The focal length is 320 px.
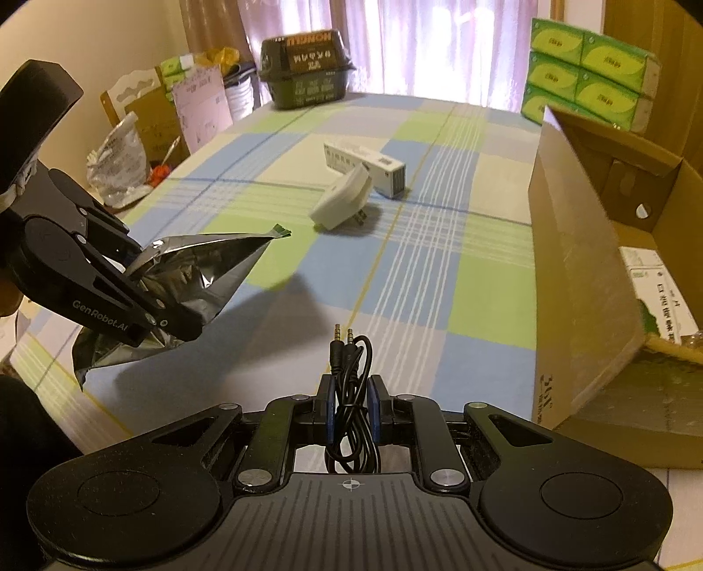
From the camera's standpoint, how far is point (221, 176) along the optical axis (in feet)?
1.47

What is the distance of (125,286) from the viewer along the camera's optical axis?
136mm

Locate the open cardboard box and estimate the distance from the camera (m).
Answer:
(580, 281), 0.157 m

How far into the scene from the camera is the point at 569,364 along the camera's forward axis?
15.4 cm

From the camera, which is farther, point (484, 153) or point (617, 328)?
point (484, 153)

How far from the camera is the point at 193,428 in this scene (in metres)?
0.07

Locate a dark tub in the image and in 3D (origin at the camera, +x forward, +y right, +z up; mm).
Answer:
(306, 70), at (546, -91, 477)

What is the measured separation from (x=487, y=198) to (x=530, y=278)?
0.14 m

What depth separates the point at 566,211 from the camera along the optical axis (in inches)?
7.75

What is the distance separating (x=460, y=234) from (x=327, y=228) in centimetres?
14.0

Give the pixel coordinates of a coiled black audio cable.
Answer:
(352,378)

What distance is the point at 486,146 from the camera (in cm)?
46.3

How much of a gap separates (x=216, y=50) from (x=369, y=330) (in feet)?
5.71

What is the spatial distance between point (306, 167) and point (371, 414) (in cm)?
41.1

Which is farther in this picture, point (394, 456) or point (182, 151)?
point (182, 151)

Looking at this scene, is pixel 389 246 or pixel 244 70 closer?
pixel 389 246

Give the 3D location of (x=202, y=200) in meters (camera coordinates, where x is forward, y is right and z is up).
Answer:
(0.410, -0.206, 0.143)

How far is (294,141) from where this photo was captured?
50.6 cm

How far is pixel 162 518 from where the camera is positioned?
39 mm

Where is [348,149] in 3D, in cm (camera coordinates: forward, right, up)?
(38.5, -0.3, 19.5)
